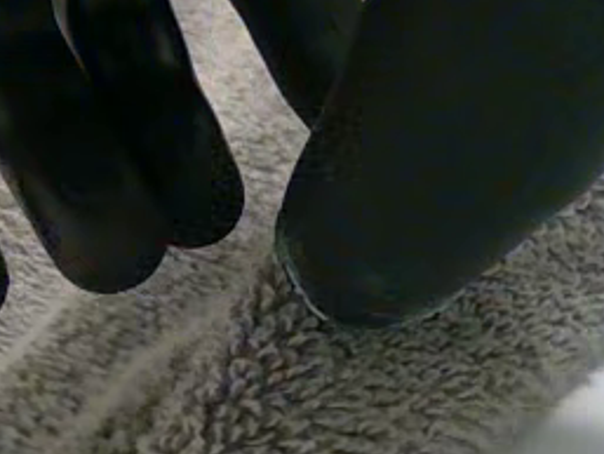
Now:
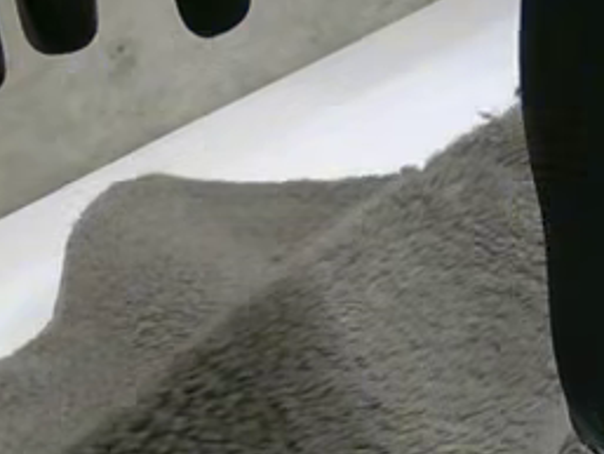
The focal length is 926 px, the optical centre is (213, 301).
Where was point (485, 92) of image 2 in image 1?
out of view
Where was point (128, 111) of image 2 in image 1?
out of view
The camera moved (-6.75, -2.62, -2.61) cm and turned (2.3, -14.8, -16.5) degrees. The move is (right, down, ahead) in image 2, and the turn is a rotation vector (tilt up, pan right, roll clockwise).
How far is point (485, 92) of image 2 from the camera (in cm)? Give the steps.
Match in image 1: out of view, so can't triangulate
Depth: about 62.9 cm
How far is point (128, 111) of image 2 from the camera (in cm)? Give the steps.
Match in image 1: out of view, so can't triangulate
Depth: about 73.5 cm
